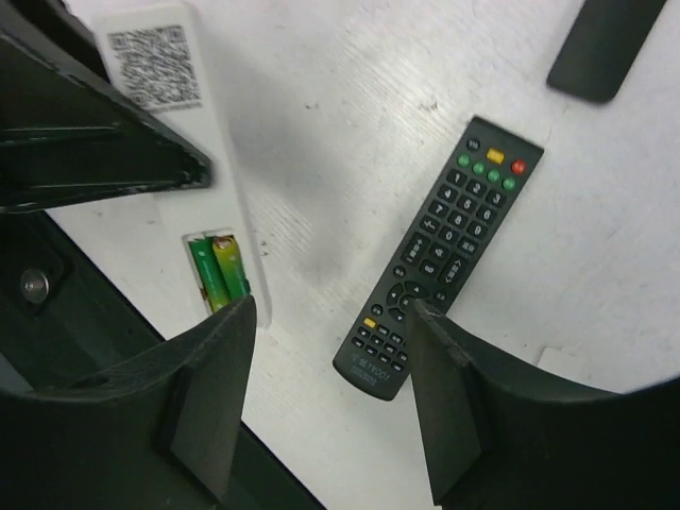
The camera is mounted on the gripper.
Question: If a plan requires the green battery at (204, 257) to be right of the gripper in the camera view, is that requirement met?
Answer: No.

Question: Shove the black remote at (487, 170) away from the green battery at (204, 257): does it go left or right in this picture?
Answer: Right.

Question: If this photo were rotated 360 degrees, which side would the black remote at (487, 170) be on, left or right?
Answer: Right.

